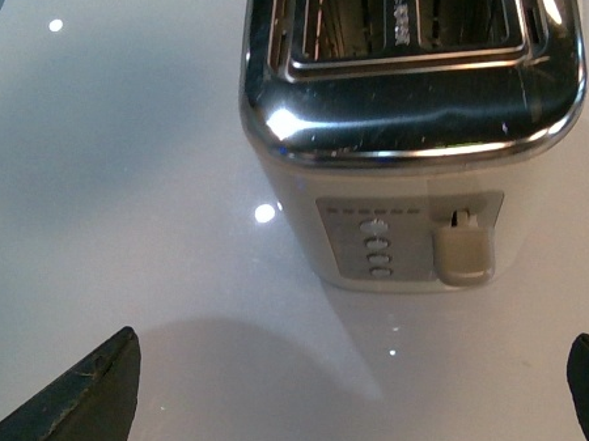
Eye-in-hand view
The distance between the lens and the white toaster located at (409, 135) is 8.1 in.
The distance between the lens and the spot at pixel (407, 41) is 8.9 in.
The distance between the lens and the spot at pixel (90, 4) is 23.4 in.
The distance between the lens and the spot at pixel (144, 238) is 17.0 in.
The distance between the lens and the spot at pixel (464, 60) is 8.4 in.
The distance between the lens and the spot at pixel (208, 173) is 17.8 in.
